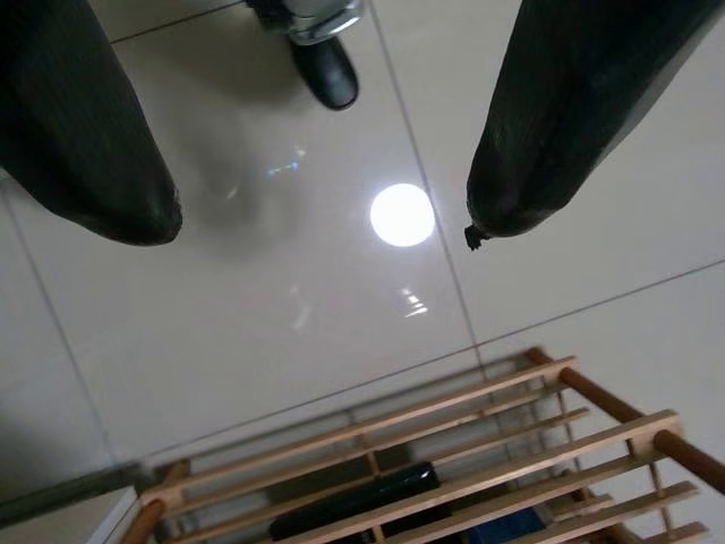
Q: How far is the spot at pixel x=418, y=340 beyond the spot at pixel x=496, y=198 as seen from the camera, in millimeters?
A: 626mm
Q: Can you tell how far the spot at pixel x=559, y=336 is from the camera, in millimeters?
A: 716mm
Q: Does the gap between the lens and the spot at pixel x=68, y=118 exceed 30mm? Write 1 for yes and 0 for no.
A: 1
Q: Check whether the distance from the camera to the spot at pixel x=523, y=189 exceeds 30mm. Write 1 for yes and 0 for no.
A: 1
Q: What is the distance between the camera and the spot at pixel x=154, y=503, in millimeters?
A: 636mm
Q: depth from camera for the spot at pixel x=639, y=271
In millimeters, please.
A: 717mm
